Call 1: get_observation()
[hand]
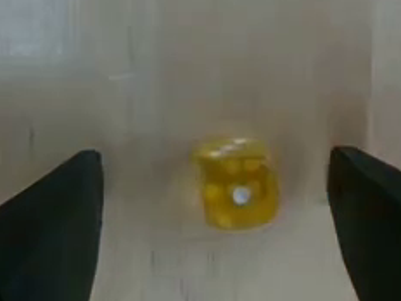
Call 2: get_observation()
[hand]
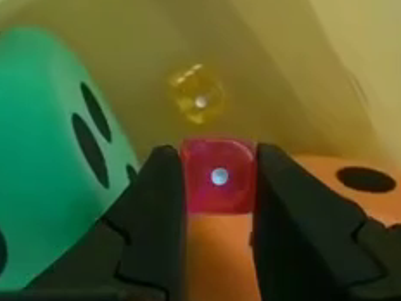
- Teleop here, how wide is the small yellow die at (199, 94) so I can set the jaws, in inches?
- 0.6in
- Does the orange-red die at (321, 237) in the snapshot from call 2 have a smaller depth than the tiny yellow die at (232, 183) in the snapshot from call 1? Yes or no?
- yes
